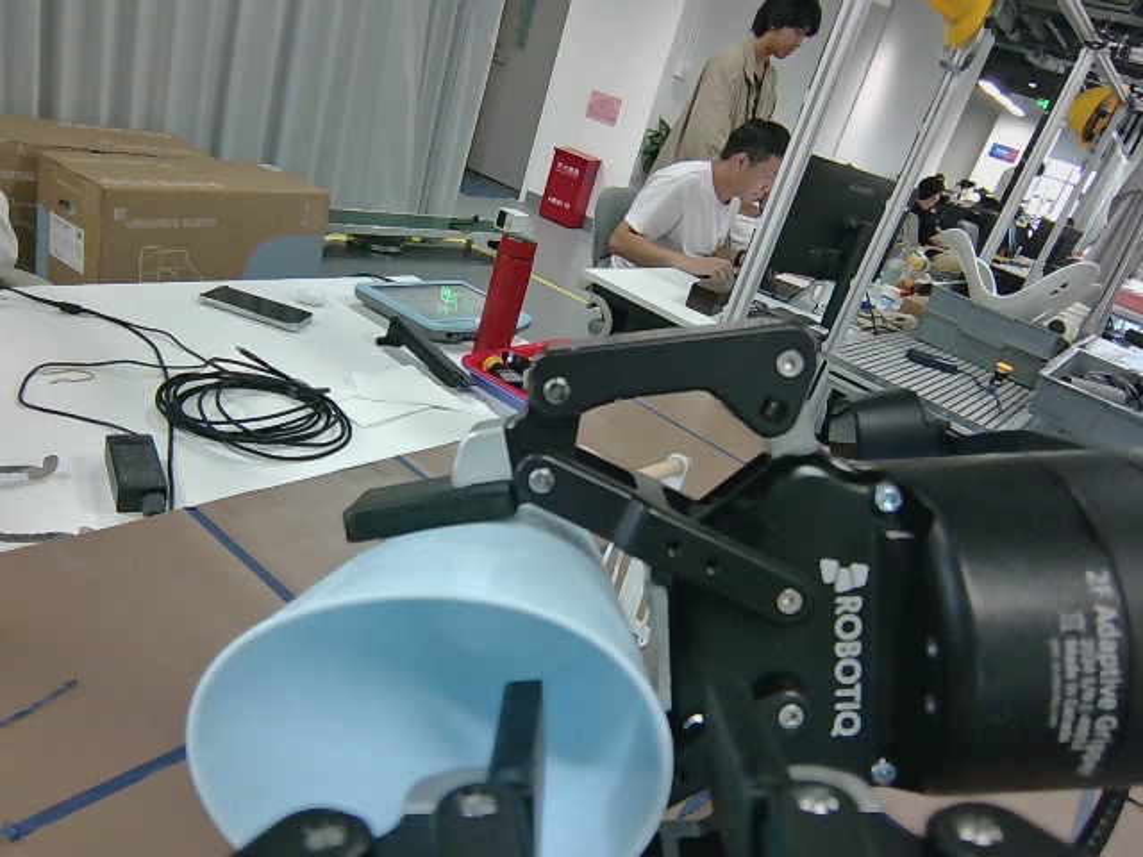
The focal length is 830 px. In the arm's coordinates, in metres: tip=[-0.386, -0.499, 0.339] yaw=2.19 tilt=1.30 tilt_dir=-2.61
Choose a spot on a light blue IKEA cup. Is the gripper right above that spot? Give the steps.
Light blue IKEA cup: at (363, 691)
Where the gripper would land: (640, 728)
Error right in the image ≈ -0.054 m
Error up in the image ≈ 0.019 m
Image right, in the arm's axes = (cos(yaw), sin(yaw)) = (cos(2.19), sin(2.19)) = (-0.580, 0.814)
Image up, in the arm's axes = (-sin(yaw), cos(yaw)) = (-0.814, -0.580)
Move = error right × image right + error up × image up = -0.054 × (-0.580, 0.814) + 0.019 × (-0.814, -0.580) = (0.016, -0.055) m
Goal = tip + move = (-0.386, -0.499) + (0.016, -0.055) = (-0.370, -0.554) m
Distance to move = √(0.016² + (-0.055)²) = 0.057 m
Lined up (within 0.02 m)? 0.057 ≥ 0.02, so no
